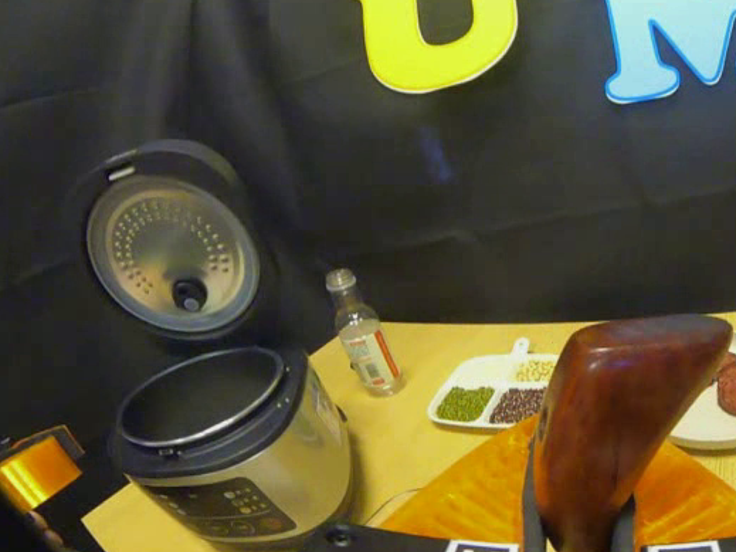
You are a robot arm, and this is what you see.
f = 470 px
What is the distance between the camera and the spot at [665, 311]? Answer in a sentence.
The estimated depth of the spot at [665, 311] from the camera is 59.3 cm.

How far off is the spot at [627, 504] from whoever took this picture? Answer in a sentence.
The spot at [627, 504] lies at roughly 7.9 cm from the camera.

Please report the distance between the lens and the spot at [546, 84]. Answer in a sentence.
Along the camera's viewing axis, the spot at [546, 84] is 56.6 cm out.

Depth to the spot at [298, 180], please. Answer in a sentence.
The spot at [298, 180] is at a depth of 85.1 cm.

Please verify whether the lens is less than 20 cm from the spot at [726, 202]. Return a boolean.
False

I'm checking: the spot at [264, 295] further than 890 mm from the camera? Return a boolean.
False

